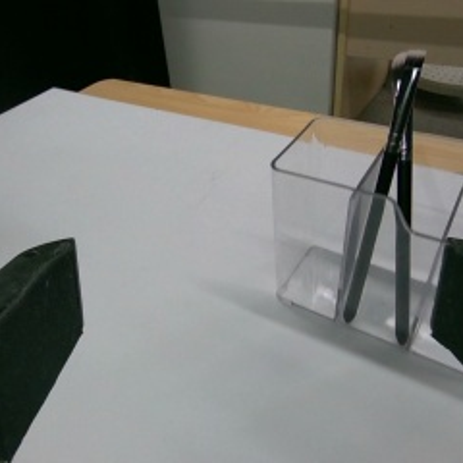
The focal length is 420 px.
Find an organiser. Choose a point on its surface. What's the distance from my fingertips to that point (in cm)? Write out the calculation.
Where the fingertips would meet: pixel (252, 255), depth ~ 11.2 cm
Organiser: pixel (357, 261), depth ~ 21.1 cm
Forward = object depth - fingertip depth = 21.1 - 11.2 = 9.9 cm
Right of the fingertips ~ 6.1 cm
Down from the fingertips ~ 0.9 cm
Total distance = sqrt(forward**2 + right**2 + down**2) = sqrt(9.9**2 + 6.1**2 + 0.9**2) = 11.7 cm
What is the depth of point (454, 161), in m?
0.217
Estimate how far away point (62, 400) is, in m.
0.235
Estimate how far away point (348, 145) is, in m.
0.239
